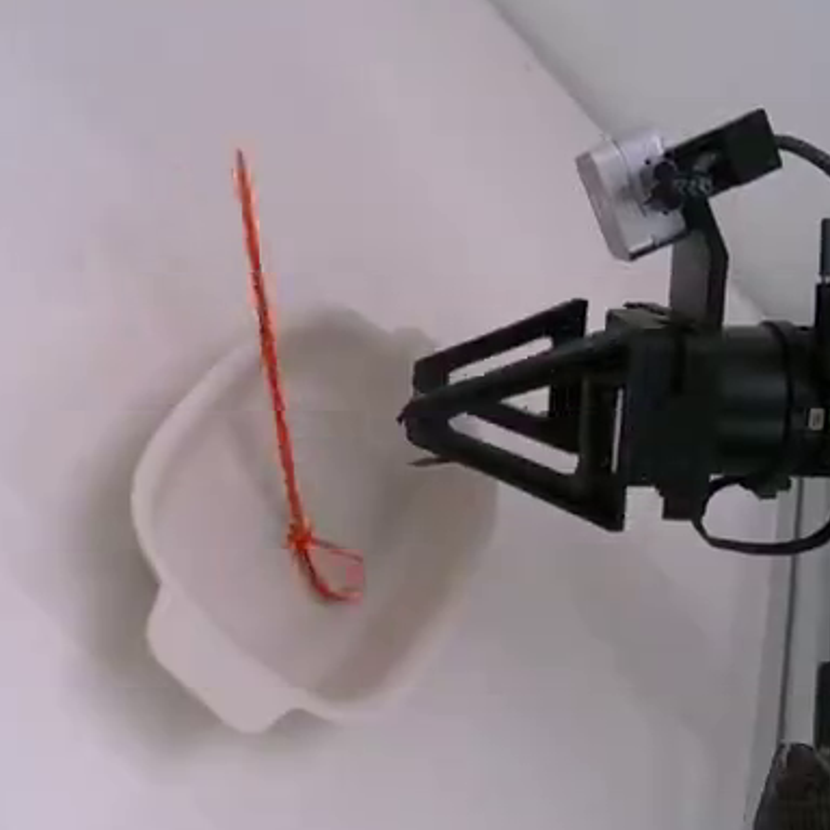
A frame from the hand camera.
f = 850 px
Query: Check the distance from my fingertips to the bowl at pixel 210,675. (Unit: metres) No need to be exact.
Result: About 0.21 metres
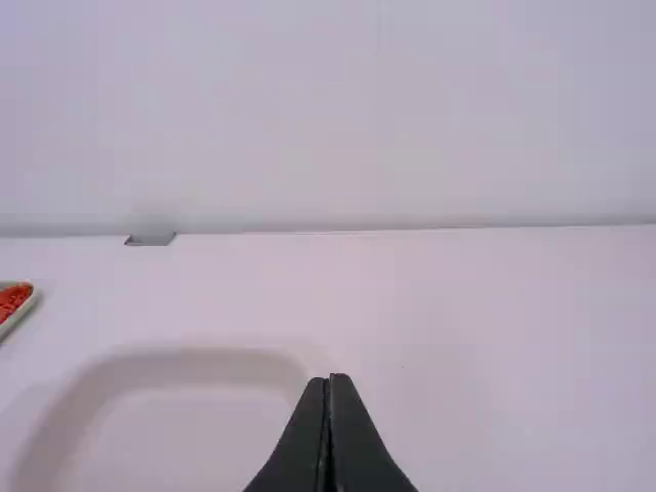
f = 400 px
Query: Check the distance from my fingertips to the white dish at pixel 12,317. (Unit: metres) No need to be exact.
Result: About 0.45 metres
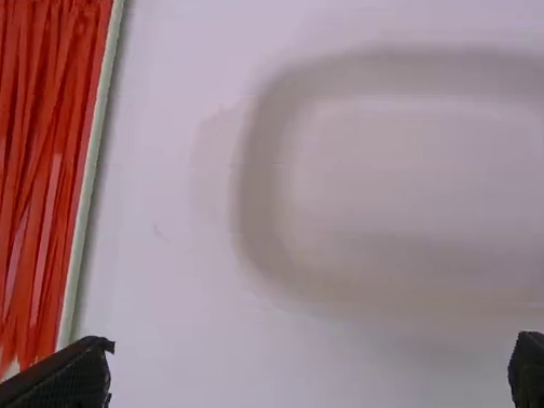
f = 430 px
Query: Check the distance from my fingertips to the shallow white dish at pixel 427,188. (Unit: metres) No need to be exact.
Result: About 0.16 metres
